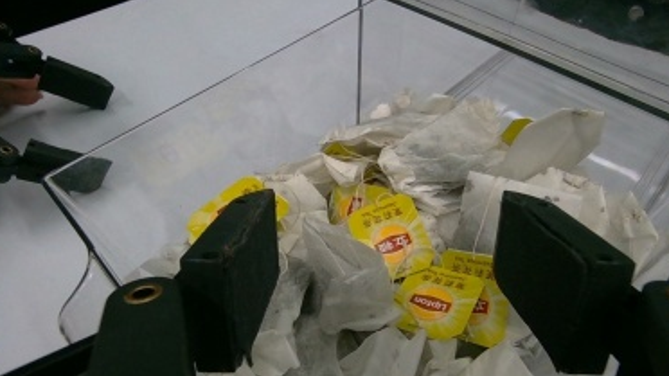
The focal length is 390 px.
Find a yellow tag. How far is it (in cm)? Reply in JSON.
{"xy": [385, 225], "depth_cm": 15.7}
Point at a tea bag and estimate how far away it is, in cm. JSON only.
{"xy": [355, 288], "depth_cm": 10.6}
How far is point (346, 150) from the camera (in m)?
0.178
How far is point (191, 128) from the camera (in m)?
0.141
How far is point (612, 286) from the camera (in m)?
0.067
